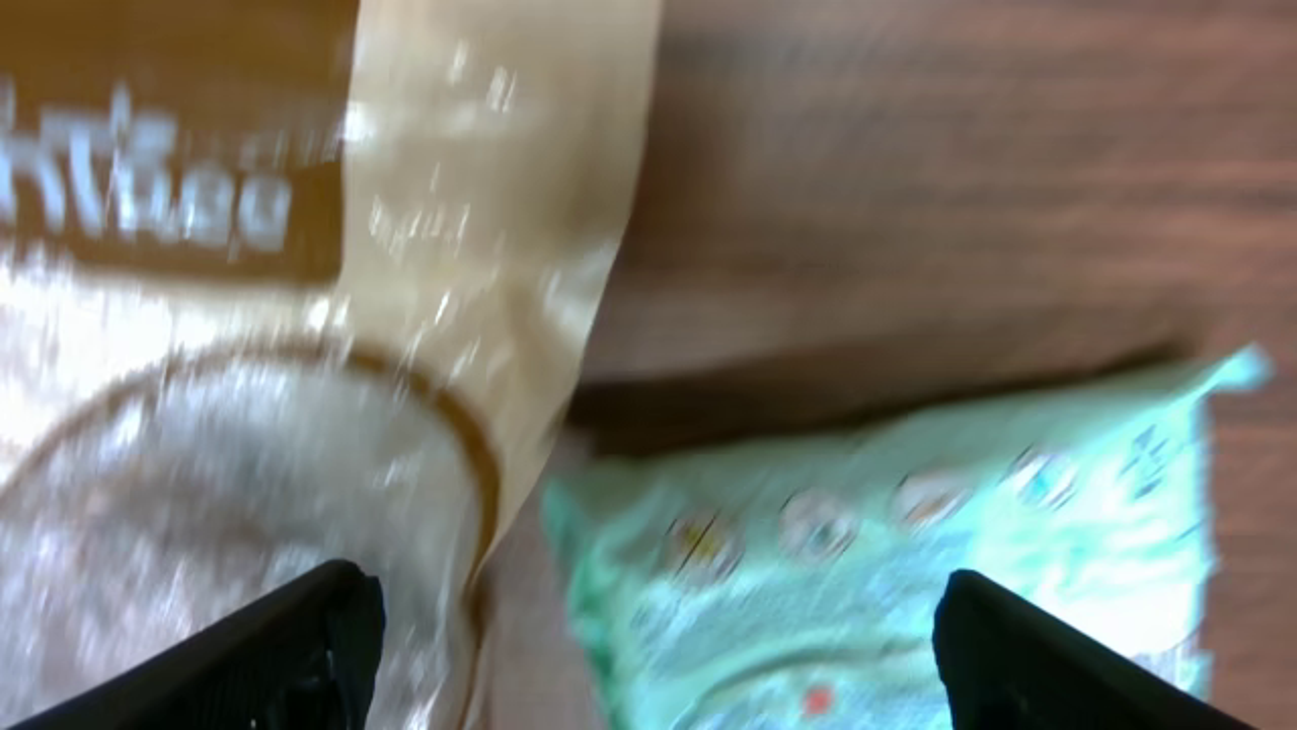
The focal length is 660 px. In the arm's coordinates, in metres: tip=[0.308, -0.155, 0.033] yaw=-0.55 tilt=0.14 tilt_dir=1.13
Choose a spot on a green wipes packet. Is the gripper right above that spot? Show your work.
Green wipes packet: pixel (763, 554)
Spot straight below the gripper: (646, 519)
Offset right in the image: about 0.020 m
Offset up in the image: about -0.006 m
Image right, in the arm's axes = (cos(yaw), sin(yaw)) = (cos(-0.55), sin(-0.55)) = (0.853, -0.523)
Image up, in the arm's axes = (-sin(yaw), cos(yaw)) = (0.523, 0.853)
Move = offset right * image right + offset up * image up = 0.020 * (0.853, -0.523) + (-0.006) * (0.523, 0.853) = (0.014, -0.016) m
New position = tip + move = (0.308, -0.155) + (0.014, -0.016) = (0.322, -0.171) m
Length of the move = sqrt(0.014^2 + (-0.016)^2) = 0.021 m
Lined up (within 0.02 m)? 0.021 >= 0.02, so no
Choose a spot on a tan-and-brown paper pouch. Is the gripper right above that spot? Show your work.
Tan-and-brown paper pouch: pixel (317, 179)
Spot straight below the gripper: (646, 519)
Offset right in the image: about -0.050 m
Offset up in the image: about 0.057 m
Image right, in the arm's axes = (cos(yaw), sin(yaw)) = (cos(-0.55), sin(-0.55)) = (0.853, -0.523)
Image up, in the arm's axes = (-sin(yaw), cos(yaw)) = (0.523, 0.853)
Move = offset right * image right + offset up * image up = -0.050 * (0.853, -0.523) + 0.057 * (0.523, 0.853) = (-0.013, 0.075) m
New position = tip + move = (0.308, -0.155) + (-0.013, 0.075) = (0.295, -0.080) m
Length of the move = sqrt((-0.013)^2 + 0.075^2) = 0.076 m
Lined up (within 0.02 m)? 0.076 >= 0.02, so no
